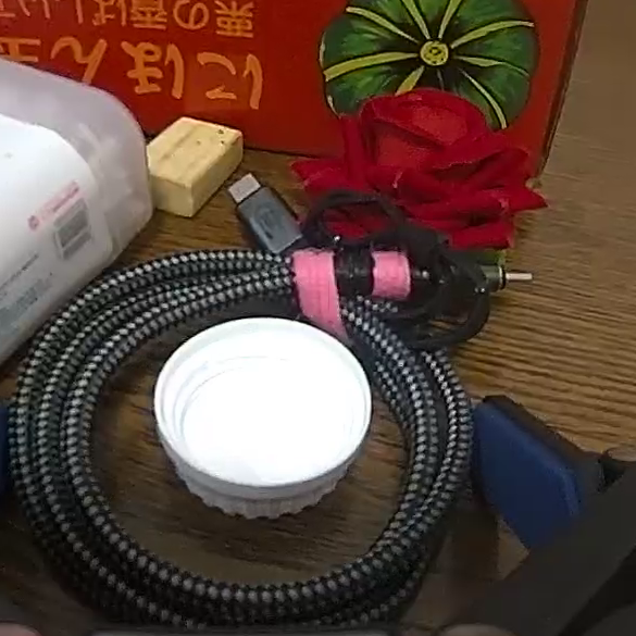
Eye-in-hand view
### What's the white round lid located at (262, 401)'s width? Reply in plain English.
The physical width of the white round lid located at (262, 401) comes out to 1.6 in.

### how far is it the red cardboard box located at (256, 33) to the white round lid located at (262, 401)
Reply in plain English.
Measured in 3D, the distance from the red cardboard box located at (256, 33) to the white round lid located at (262, 401) is 4.4 in.

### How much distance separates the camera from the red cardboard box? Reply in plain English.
From the lens, the red cardboard box is about 8.7 in away.

